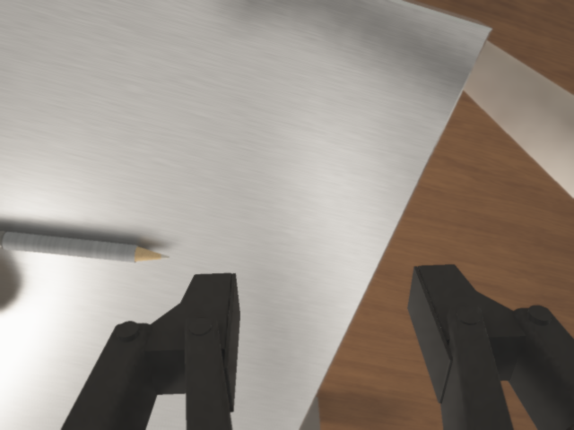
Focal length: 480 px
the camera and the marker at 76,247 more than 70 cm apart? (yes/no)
no
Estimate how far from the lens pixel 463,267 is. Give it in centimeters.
146.2 cm
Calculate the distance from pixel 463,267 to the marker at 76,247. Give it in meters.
1.304 m
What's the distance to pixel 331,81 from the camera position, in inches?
12.3 in
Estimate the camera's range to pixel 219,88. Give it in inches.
12.3 in
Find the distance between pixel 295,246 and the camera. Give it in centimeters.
38.1 cm
